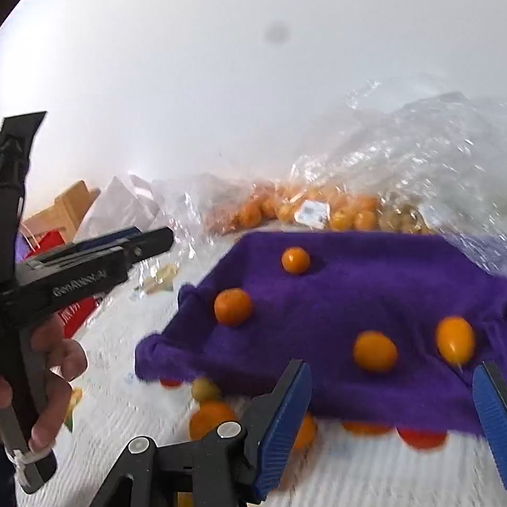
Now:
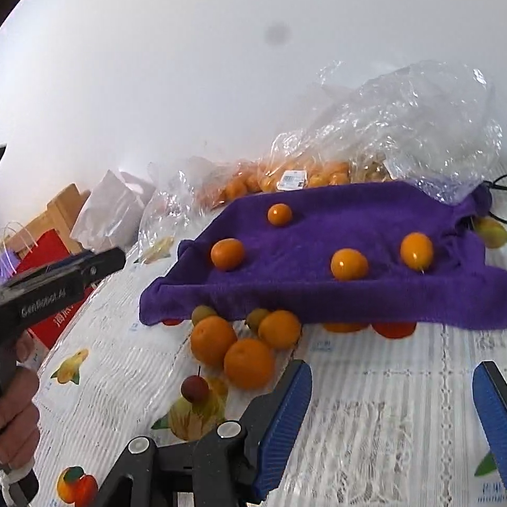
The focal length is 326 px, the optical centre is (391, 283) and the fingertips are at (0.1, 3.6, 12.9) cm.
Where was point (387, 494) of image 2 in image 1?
out of view
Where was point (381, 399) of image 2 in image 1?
out of view
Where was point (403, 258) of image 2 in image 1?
[439, 348]
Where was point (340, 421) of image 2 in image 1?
out of view
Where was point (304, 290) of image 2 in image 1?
[321, 376]
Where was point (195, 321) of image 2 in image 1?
[195, 397]
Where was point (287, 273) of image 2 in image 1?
[301, 342]
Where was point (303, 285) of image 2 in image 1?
[320, 369]
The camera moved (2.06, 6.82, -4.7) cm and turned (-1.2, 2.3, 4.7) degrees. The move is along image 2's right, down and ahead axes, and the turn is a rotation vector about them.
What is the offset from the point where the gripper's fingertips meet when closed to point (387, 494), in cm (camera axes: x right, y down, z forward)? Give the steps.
Match in image 1: out of view, so can't triangulate
Estimated depth ≈ 16.1 cm
Right of the camera ≈ -0.3 cm
Down from the camera ≈ 12.2 cm
Offset = (right, down, depth) − fingertips = (-0.3, 12.2, 16.1) − (0.1, 3.6, 12.9) = (-0.4, 8.6, 3.2) cm
Between the fingers? no
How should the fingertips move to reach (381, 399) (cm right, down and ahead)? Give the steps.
Match in image 1: out of view, so can't triangulate
Estimated depth ≈ 21.7 cm
Right of the camera ≈ -0.7 cm
Down from the camera ≈ 8.0 cm
Offset = (right, down, depth) − fingertips = (-0.7, 8.0, 21.7) − (0.1, 3.6, 12.9) = (-0.8, 4.4, 8.8) cm
Between the fingers? no
